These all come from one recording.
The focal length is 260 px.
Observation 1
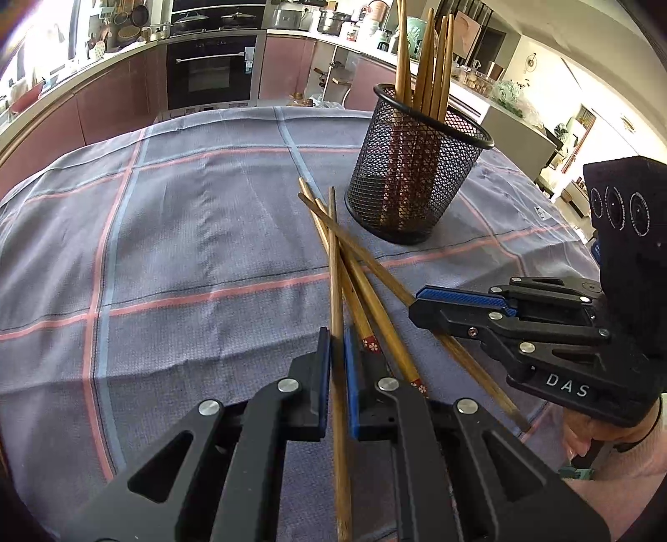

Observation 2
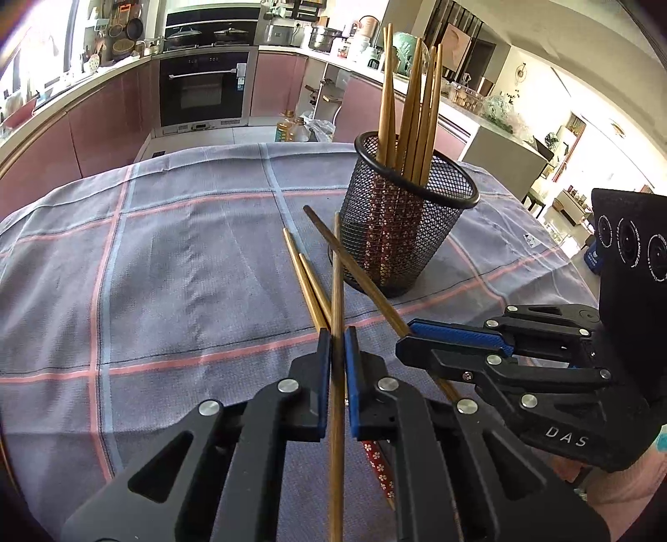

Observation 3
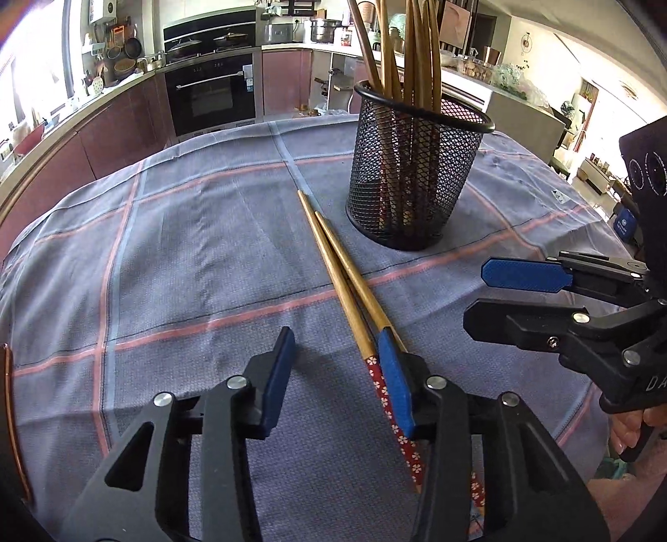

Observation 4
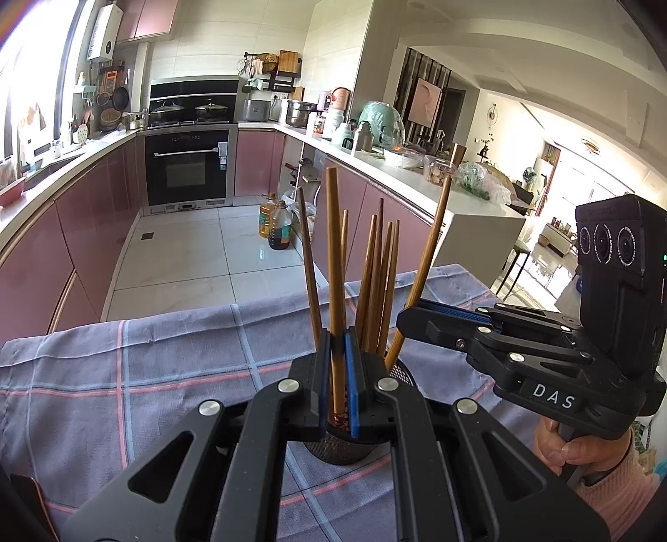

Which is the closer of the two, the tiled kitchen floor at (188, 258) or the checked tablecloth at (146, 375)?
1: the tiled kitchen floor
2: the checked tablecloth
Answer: 2
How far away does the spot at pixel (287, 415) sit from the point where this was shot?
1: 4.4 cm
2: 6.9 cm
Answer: 2
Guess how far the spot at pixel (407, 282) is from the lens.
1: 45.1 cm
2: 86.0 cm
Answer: 1
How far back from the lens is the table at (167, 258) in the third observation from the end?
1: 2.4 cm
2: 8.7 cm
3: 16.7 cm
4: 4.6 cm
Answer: 3
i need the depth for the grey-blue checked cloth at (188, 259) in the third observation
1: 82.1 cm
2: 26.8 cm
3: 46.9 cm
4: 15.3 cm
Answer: 4
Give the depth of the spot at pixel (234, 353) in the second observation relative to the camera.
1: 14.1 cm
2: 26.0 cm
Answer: 1
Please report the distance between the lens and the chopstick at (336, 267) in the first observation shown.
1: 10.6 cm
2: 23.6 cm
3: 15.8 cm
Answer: 3
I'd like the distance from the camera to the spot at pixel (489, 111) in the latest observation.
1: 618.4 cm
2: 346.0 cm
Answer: 2
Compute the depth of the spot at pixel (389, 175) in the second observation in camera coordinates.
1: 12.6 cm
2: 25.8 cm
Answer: 1
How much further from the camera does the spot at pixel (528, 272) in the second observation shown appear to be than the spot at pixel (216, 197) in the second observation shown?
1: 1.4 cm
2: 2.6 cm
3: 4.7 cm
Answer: 3
